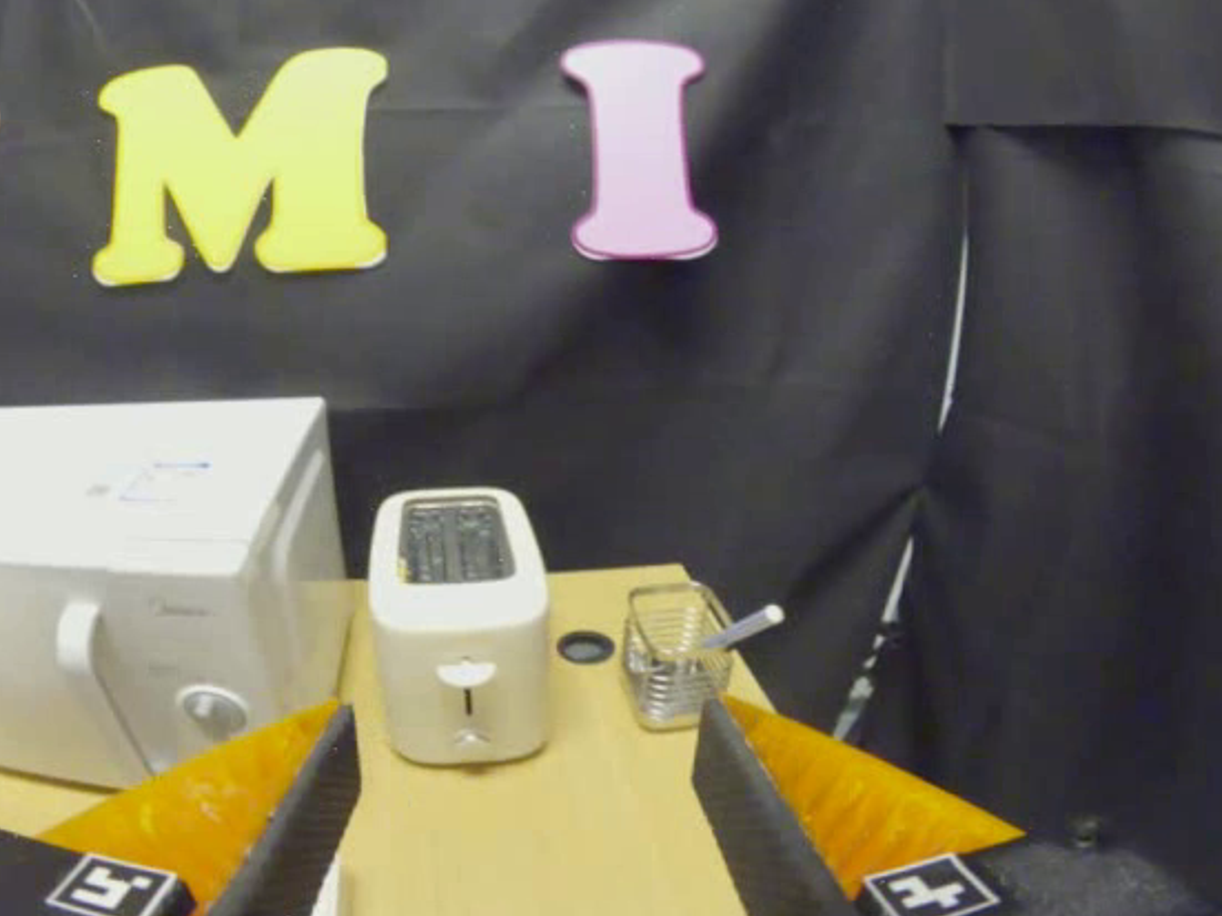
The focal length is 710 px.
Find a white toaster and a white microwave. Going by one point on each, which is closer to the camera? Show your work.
White toaster: at (453, 540), depth: about 53.9 cm
White microwave: at (98, 540), depth: about 34.7 cm
Compare the depths: 34.7 < 53.9
Closer to the camera: white microwave
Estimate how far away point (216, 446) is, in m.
0.495
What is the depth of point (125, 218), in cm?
73.1
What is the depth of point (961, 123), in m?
0.683
